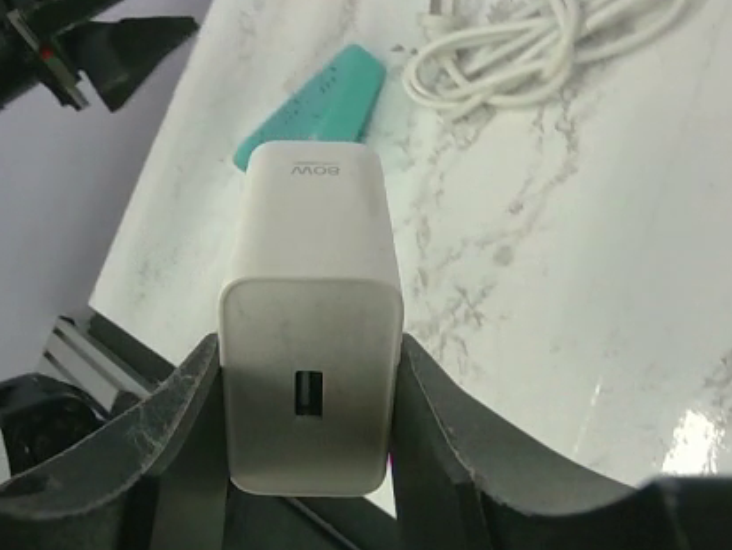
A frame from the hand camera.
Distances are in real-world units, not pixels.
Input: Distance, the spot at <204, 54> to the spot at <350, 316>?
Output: 28.2 inches
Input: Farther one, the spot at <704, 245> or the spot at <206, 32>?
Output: the spot at <206, 32>
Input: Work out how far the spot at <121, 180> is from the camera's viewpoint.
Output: 32.5 inches
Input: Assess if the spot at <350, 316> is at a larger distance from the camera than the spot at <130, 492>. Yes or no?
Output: yes
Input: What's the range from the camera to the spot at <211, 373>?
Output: 4.6 inches
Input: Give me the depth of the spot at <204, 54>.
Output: 30.1 inches
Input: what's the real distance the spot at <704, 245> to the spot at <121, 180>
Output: 26.5 inches
